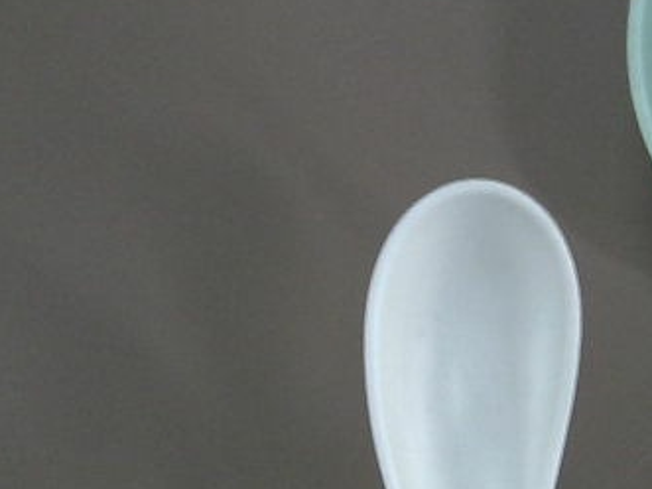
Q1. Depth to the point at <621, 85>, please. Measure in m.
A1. 0.261 m

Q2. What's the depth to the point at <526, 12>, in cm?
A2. 26.7 cm

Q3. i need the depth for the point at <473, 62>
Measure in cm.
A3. 27.3 cm

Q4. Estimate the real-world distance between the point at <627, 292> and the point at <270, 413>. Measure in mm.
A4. 120 mm

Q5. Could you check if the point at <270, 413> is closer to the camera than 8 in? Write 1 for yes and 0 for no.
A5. 0

